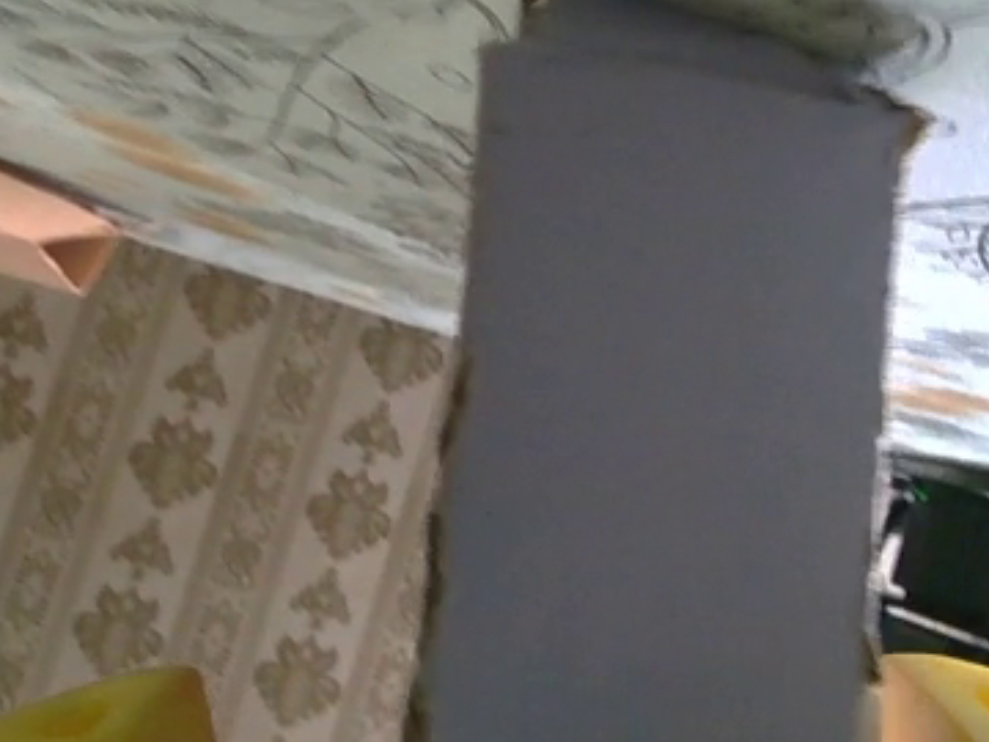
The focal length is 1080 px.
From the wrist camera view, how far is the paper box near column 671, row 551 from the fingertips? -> roughly 3.1 centimeters
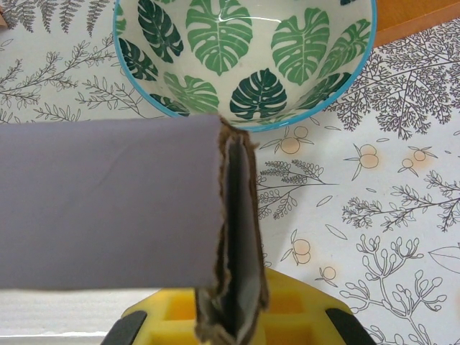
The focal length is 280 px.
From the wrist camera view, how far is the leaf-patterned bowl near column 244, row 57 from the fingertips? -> roughly 13.5 centimeters
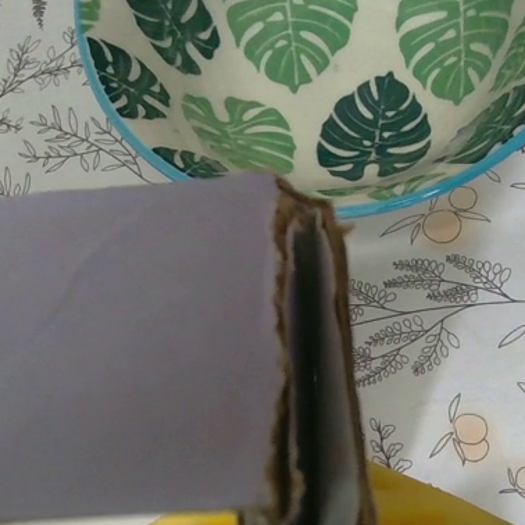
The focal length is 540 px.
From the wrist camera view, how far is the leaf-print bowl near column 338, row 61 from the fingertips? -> roughly 12.8 centimeters
